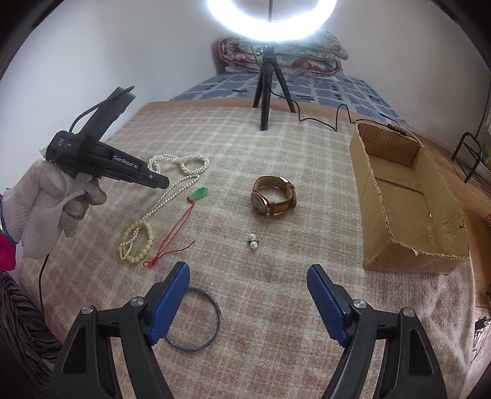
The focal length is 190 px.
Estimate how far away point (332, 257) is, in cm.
19.6
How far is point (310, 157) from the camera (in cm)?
31.1
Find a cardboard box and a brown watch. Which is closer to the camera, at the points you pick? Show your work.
Cardboard box: at (387, 173), depth ≈ 27.0 cm
Brown watch: at (264, 207), depth ≈ 22.8 cm
Comparison: 22.8 < 27.0
Closer: brown watch
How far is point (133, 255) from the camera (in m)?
0.21
